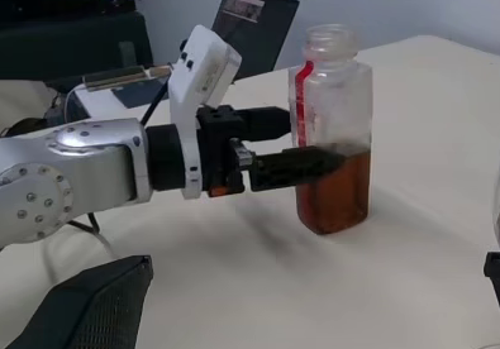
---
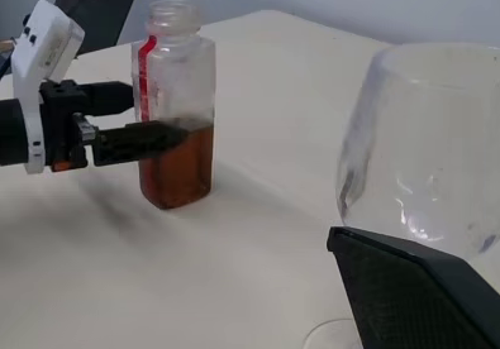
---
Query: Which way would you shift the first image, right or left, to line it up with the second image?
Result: left
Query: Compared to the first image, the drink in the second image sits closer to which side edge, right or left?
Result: left
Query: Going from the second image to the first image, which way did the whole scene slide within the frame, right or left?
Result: right
